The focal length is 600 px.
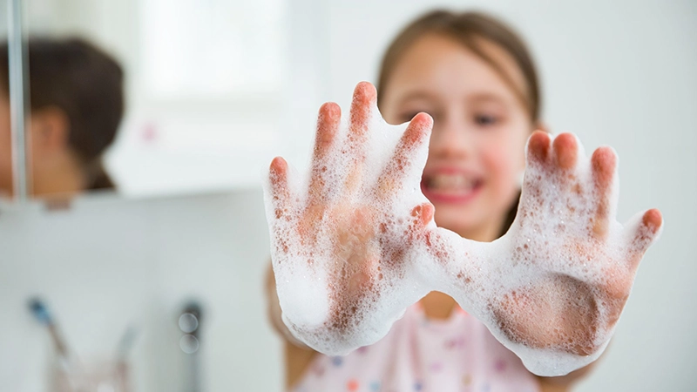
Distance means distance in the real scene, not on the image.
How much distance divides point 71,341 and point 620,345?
1.01 meters

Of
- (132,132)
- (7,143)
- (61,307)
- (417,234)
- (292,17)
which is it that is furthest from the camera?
(292,17)

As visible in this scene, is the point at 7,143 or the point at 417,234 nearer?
the point at 417,234

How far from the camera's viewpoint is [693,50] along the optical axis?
3.77 feet

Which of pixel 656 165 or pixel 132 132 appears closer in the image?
pixel 132 132

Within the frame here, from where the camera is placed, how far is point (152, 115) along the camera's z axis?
75 centimetres

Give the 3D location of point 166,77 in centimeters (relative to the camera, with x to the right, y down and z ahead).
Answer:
(-23, -15, 76)

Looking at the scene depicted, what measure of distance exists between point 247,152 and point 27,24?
0.36 m

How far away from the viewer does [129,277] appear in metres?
0.96

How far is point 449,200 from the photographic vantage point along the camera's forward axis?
78cm

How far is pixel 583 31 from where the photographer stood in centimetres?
116

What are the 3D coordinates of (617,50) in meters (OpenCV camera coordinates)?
(0.52, -0.28, 1.15)

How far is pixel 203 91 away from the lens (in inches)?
32.7

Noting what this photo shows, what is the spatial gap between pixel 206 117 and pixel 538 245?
692 millimetres

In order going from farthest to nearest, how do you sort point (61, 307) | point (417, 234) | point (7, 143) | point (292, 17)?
point (292, 17)
point (61, 307)
point (7, 143)
point (417, 234)

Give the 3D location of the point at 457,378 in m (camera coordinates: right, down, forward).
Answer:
(0.14, 0.23, 0.76)

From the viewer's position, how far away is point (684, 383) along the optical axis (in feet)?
3.87

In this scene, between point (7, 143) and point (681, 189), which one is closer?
point (7, 143)

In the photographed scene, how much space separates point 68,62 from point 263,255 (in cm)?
56

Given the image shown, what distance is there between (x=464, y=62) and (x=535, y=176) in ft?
1.80

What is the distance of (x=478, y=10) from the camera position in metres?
1.13

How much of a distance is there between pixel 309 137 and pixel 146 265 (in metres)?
0.37

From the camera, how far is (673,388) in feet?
3.88
